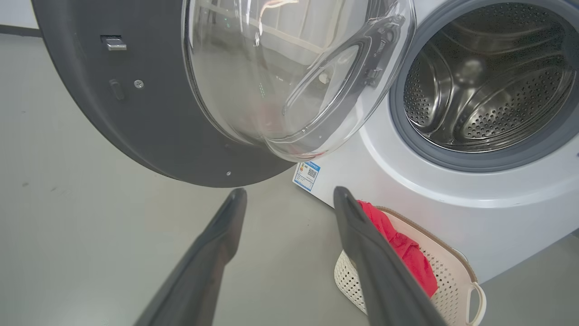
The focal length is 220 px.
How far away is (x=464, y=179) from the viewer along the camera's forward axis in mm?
467

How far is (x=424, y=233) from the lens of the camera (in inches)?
21.33

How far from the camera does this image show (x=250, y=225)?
551mm

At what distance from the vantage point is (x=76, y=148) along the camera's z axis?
51.1 centimetres

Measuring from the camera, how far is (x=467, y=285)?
49.3cm

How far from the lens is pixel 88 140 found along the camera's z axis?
1.759 ft
